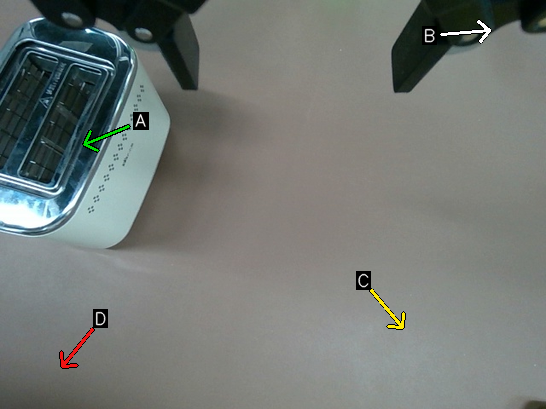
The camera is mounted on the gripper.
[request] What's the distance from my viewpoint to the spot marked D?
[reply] 46.4 cm
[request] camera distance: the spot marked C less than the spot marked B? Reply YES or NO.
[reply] NO
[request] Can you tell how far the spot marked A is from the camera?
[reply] 35.2 cm
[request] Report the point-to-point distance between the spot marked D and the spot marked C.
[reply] 49.5 cm
